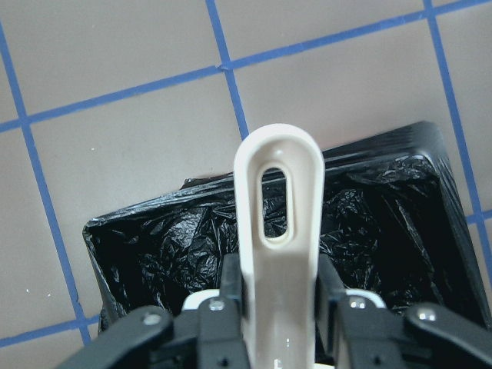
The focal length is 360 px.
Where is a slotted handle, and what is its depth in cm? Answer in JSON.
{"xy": [279, 265], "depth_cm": 15.2}
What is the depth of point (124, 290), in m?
0.38
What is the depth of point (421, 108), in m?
0.41
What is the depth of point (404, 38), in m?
0.41
